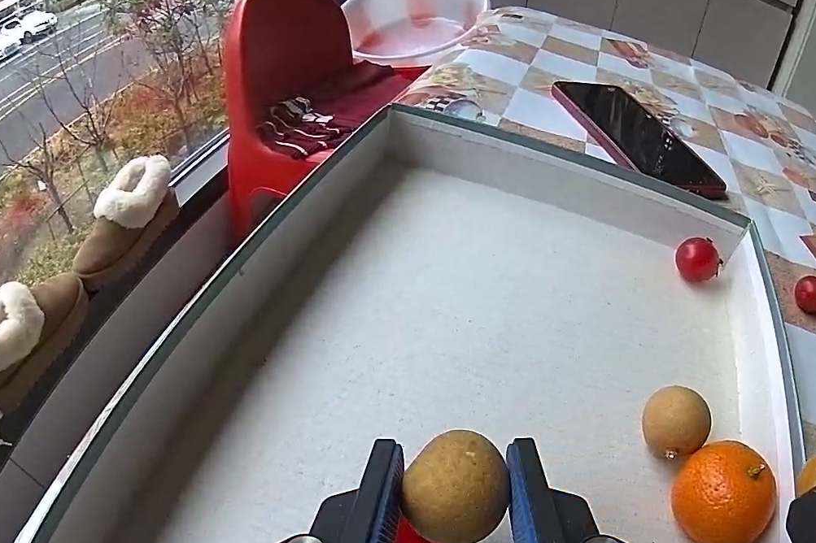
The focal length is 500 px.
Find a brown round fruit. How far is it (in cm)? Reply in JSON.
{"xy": [456, 482], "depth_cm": 10.2}
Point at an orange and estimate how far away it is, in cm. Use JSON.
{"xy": [723, 489], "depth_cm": 13.0}
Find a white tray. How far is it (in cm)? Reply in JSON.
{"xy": [451, 273], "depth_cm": 21.6}
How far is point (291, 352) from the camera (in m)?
0.176
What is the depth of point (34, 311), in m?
0.509
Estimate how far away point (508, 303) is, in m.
0.208
